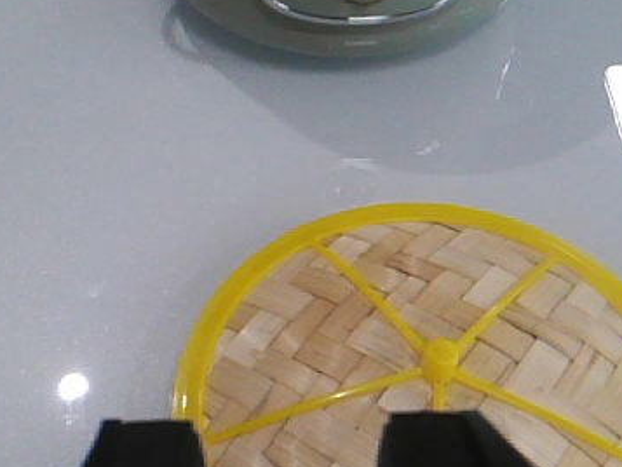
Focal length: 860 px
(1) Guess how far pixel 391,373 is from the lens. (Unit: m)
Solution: Estimated at 0.346 m.
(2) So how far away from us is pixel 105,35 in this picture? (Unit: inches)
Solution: It's roughly 21.4 in from the lens.
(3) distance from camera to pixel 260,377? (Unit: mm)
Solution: Roughly 356 mm from the viewpoint.
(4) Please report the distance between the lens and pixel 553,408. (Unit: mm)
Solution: It's about 341 mm away.
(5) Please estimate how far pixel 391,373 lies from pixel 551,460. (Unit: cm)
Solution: 6.8 cm
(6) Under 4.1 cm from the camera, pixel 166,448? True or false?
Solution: False.
